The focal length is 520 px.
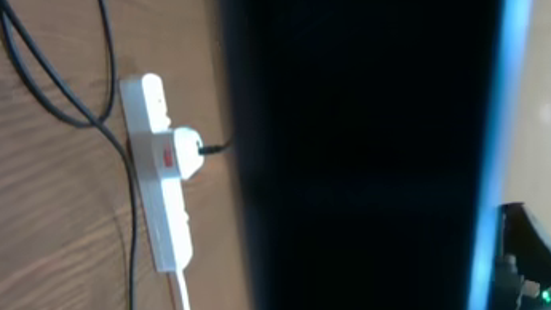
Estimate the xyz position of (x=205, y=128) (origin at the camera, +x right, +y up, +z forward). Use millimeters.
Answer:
(-103, 39, 826)

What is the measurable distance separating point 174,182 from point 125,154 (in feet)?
0.227

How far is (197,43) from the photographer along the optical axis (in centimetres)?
84.1

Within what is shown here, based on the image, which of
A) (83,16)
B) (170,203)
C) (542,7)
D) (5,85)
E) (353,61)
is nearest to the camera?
(353,61)

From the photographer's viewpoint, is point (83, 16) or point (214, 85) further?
point (214, 85)

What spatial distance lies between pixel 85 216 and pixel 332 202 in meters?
0.421

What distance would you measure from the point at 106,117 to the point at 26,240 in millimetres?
162

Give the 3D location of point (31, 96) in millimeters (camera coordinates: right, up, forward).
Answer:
(-167, 40, 399)

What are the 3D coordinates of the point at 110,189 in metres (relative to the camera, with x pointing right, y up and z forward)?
(-0.145, -0.032, 0.498)

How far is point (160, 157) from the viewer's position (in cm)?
53.9

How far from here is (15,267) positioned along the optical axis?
1.164 ft

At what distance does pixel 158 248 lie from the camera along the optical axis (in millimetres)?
568

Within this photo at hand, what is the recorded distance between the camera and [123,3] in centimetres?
57.8

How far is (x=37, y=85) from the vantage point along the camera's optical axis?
0.407 meters

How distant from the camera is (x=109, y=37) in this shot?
0.536 metres

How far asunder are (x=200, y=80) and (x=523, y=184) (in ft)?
2.020

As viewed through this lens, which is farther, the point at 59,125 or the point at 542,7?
the point at 542,7

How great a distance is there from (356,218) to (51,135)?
396mm

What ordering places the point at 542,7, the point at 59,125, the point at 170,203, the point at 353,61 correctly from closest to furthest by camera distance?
the point at 353,61, the point at 59,125, the point at 170,203, the point at 542,7

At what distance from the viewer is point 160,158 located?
1.769 feet

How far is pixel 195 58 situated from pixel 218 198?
0.721ft

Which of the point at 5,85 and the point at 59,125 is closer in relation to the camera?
the point at 5,85

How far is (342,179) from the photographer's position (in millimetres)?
59
